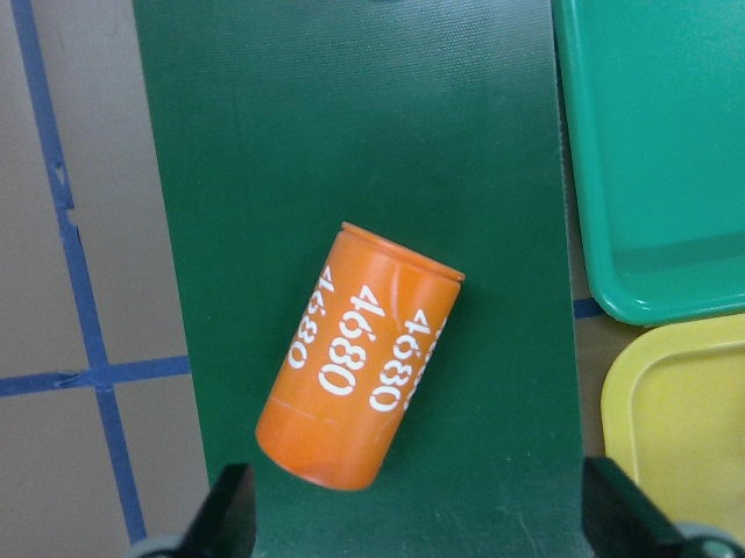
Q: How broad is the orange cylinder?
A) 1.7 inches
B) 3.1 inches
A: A
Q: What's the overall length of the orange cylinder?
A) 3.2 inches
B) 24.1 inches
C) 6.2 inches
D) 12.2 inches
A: A
